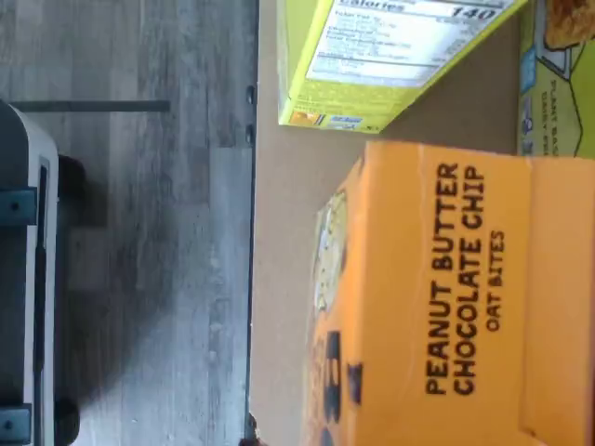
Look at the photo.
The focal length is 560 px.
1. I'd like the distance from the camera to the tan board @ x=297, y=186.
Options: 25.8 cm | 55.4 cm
25.8 cm
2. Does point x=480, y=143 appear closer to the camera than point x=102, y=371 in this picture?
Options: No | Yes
Yes
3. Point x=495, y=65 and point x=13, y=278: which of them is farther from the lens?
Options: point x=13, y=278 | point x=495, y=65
point x=13, y=278
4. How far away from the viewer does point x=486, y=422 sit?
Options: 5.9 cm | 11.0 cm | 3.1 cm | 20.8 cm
11.0 cm
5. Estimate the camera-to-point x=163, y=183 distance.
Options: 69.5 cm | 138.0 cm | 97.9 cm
97.9 cm
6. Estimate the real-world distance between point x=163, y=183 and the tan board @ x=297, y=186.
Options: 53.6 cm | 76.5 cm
76.5 cm
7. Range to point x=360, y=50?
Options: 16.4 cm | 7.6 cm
16.4 cm
